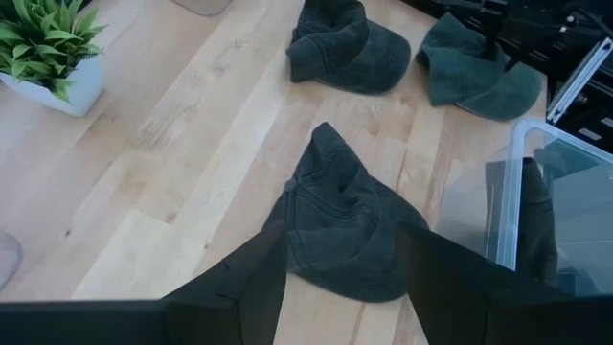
[request] Is the hat at (x=345, y=225) leftward or rightward of the gripper?
[reply] right
[request] how far forward must the claw go to be level with the hat at (x=345, y=225)
[reply] around 19.2 cm
